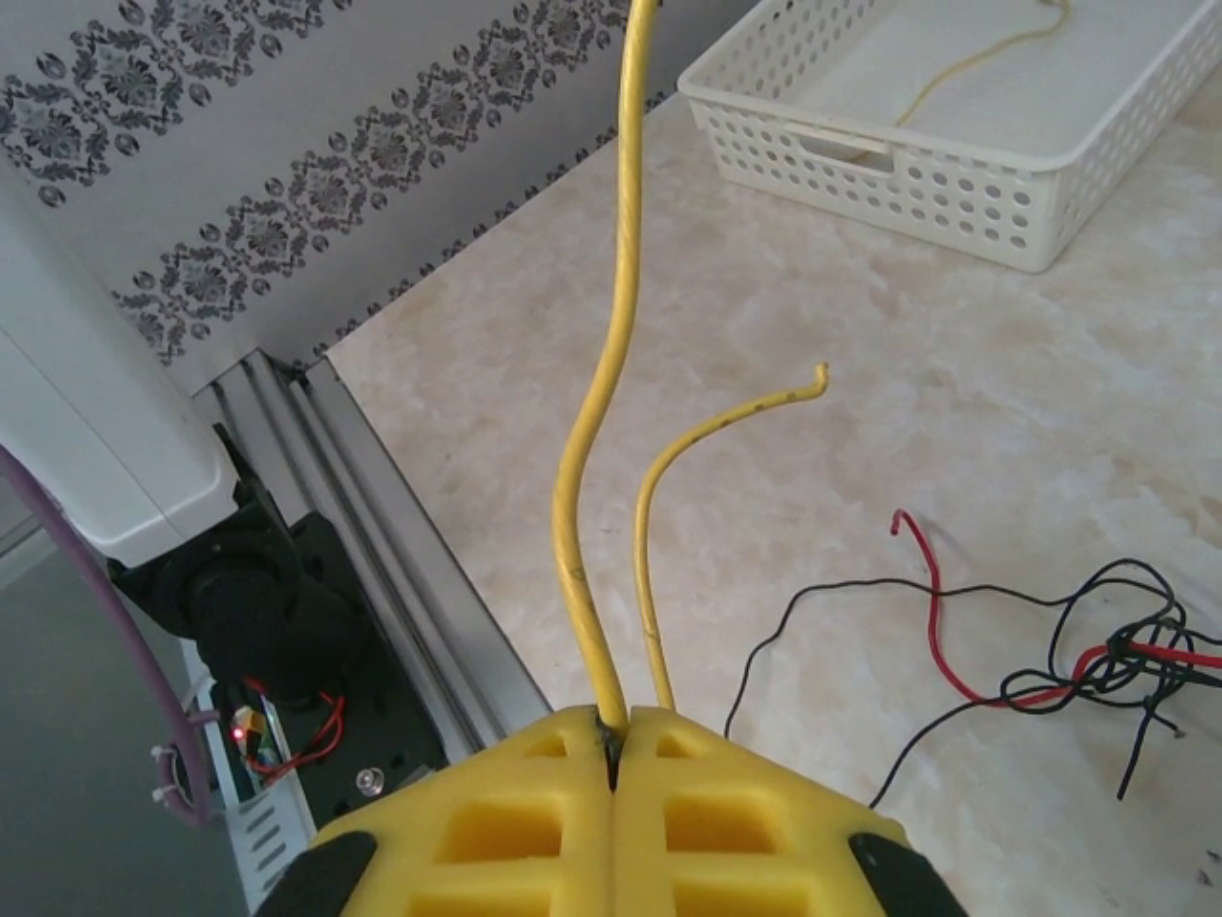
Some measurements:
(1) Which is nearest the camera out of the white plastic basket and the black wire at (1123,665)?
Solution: In this photo, of the white plastic basket and the black wire at (1123,665), the one closer to the camera is the black wire.
